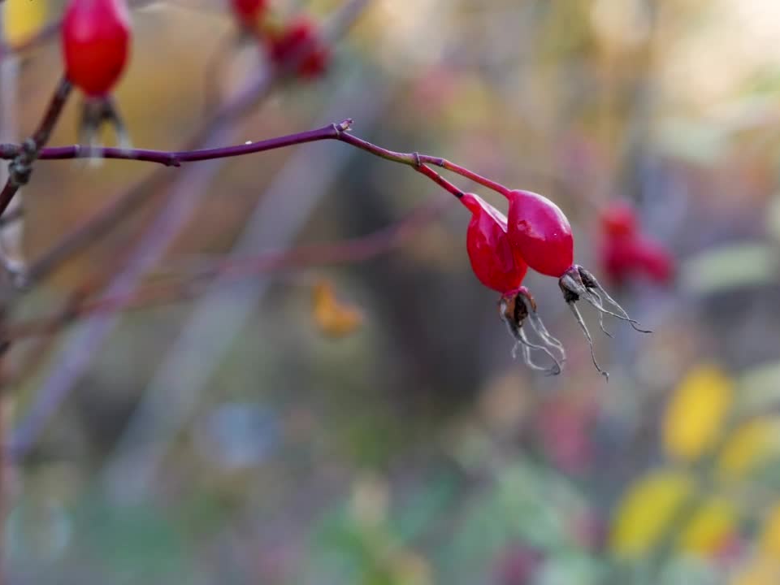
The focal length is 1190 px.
1. What's the as-the-crow-flies distance from the pair of red berry at 535,252 to the yellow leaf at 695,412? Measure in millimetres. Number only.
202
2. depth of the yellow leaf at 695,412
Measure in millimetres. Number only.
374
3. Estimate how far the spot at 82,71 lies from the red rose hip at 492,248 in the physical scene. Measure in millimetres. Number only.
72
4. i need the depth for the red rose hip at 492,248
Measure in millimetres. Number only.
187
5. How far apart are the spot at 75,69 and the spot at 525,226 in real space, point to point? Measure in millimetres. Number only.
76
